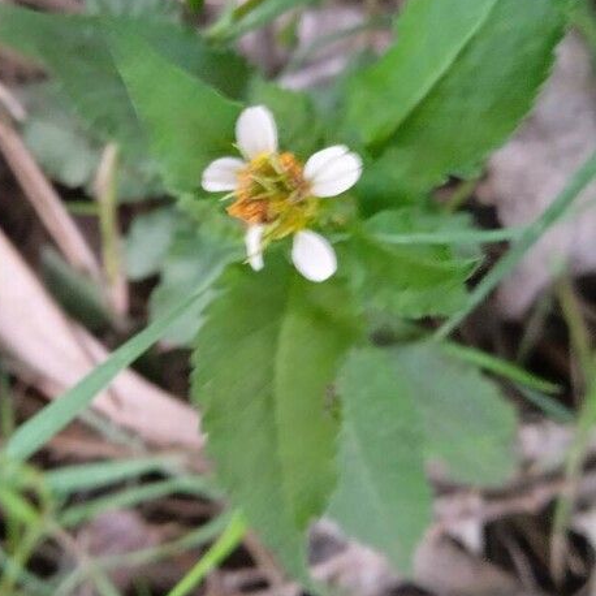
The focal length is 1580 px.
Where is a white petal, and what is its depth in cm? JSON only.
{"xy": [332, 171], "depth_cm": 16.6}
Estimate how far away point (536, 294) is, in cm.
23.3
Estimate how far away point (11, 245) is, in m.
0.233
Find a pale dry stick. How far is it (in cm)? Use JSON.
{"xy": [18, 294], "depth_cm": 23.3}
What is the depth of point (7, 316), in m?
0.234
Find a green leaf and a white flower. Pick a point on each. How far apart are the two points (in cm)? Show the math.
Green leaf: pixel (275, 396), depth ~ 17.1 cm
White flower: pixel (281, 191), depth ~ 16.8 cm
Offset across the image ~ 2.2 cm
Depth offset = 17.1 - 16.8 = 0.3 cm
Distance = sqrt(offset across the image**2 + depth offset**2) = sqrt(2.2**2 + 0.3**2) = 2.2 cm
